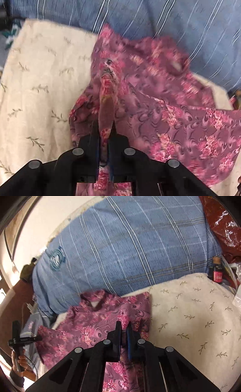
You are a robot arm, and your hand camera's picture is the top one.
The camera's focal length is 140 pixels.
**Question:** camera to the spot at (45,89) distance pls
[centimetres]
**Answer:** Close to 18.3 cm.

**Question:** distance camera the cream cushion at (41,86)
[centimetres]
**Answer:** The depth is 18.2 cm.

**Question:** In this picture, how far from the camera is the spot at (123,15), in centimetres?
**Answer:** 27.5 cm or so.

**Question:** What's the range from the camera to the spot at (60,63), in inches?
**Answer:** 8.4 in, roughly.

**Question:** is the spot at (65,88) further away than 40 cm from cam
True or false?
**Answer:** false

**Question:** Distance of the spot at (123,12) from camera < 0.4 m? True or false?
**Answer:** true

